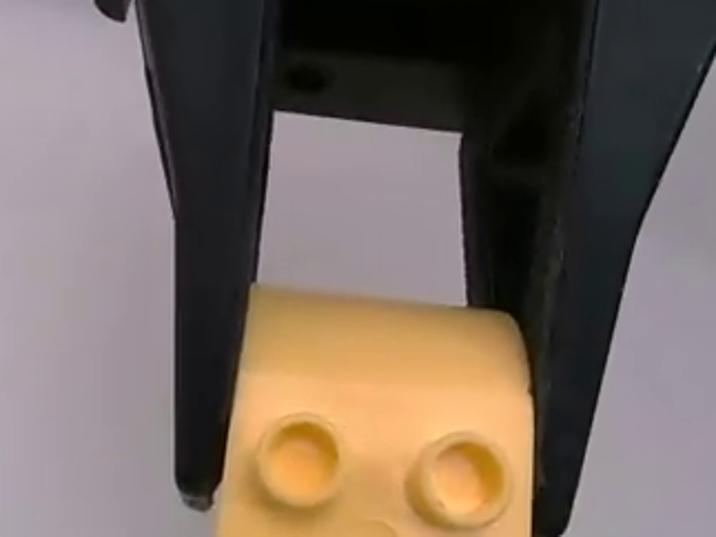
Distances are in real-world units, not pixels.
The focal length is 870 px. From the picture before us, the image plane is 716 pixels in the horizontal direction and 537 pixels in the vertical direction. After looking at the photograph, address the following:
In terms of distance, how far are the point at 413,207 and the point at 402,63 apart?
0.242 m

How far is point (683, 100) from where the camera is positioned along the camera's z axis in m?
0.096

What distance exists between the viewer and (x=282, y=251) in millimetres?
355

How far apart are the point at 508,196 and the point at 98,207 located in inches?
10.15

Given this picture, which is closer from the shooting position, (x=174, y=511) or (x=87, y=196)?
(x=174, y=511)

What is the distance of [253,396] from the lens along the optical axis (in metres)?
0.089

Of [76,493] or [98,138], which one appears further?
[98,138]

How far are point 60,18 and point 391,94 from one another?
1.108 ft

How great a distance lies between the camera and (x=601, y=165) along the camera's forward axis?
0.095 m

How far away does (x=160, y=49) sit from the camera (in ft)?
0.298

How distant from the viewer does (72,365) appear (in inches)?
12.06

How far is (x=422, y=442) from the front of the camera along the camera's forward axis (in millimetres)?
89

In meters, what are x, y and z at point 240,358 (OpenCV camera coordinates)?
(-0.013, 0.010, 0.092)

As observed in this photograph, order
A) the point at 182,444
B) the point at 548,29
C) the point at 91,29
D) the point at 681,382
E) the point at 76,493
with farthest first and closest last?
the point at 91,29 → the point at 681,382 → the point at 76,493 → the point at 548,29 → the point at 182,444

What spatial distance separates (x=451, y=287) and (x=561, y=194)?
0.261 meters

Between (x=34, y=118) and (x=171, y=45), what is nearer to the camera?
(x=171, y=45)

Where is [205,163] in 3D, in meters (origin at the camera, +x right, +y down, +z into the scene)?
(-0.016, -0.011, 0.091)

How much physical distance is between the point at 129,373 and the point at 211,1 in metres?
0.236

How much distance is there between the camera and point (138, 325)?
32.2 cm

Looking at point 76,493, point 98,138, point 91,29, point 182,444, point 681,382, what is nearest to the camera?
point 182,444

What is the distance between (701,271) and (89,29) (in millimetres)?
306

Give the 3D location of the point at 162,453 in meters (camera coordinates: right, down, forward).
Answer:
(-0.067, 0.064, 0.290)

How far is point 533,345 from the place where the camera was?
97 millimetres
